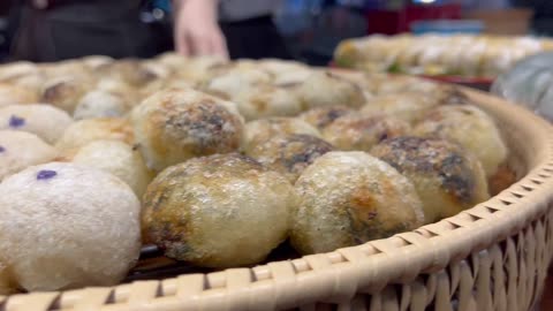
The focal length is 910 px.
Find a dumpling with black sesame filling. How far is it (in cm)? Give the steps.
Location: (218, 211)
Opposite edges: (142, 214), (293, 207)
Apparent size = sqrt((293 - 142)^2 + (214 - 207)^2) = 151 px
Real size: about 5.3 cm
Depth = focal length * real size / apparent size = 910 * 5.3 / 151 = 31.9 cm
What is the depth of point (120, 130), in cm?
36.0
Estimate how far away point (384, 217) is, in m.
0.319
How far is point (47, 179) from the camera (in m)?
0.312
